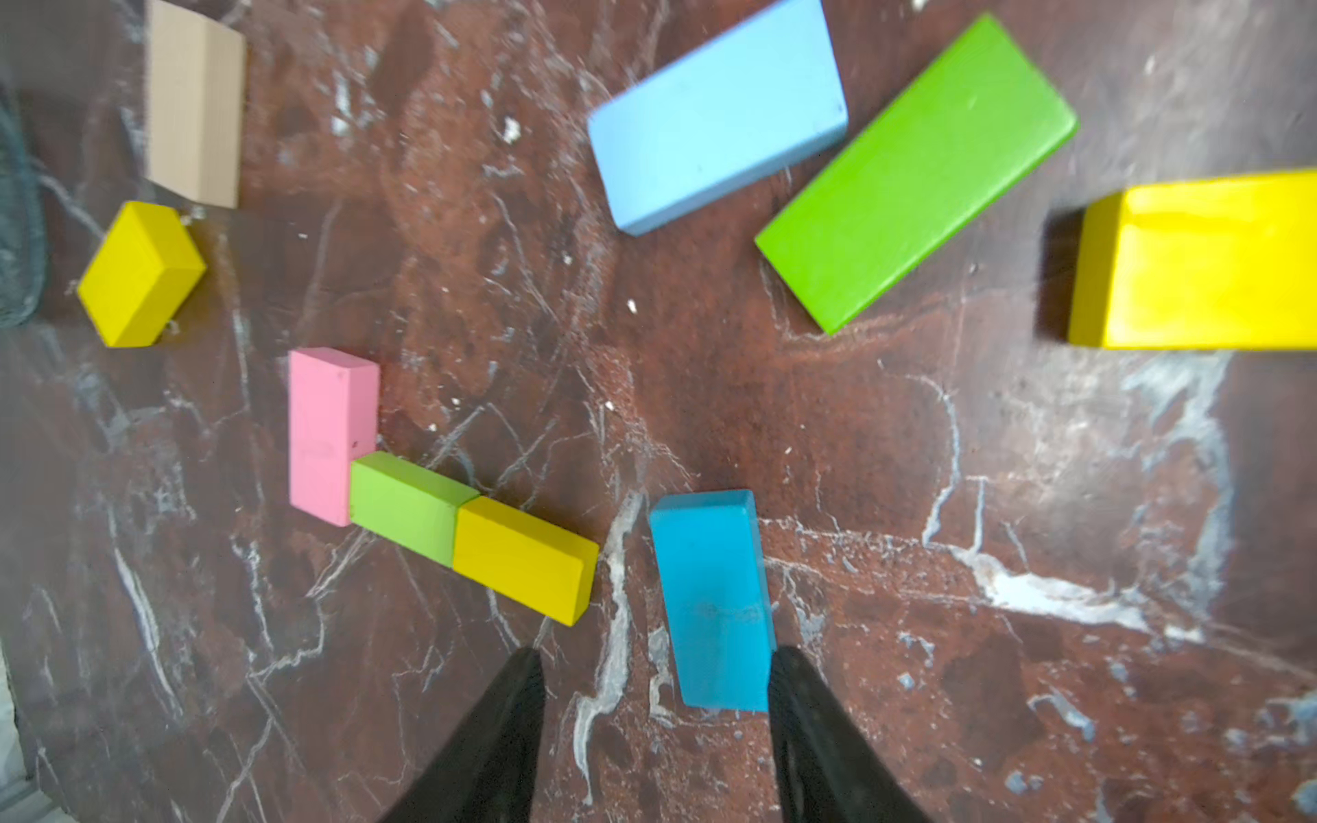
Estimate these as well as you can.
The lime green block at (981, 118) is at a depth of 3.8 inches.
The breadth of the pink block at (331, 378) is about 1.3 inches.
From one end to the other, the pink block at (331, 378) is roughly 2.5 inches.
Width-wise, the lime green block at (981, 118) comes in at 1.2 inches.
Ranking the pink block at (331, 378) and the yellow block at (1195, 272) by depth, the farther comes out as the pink block.
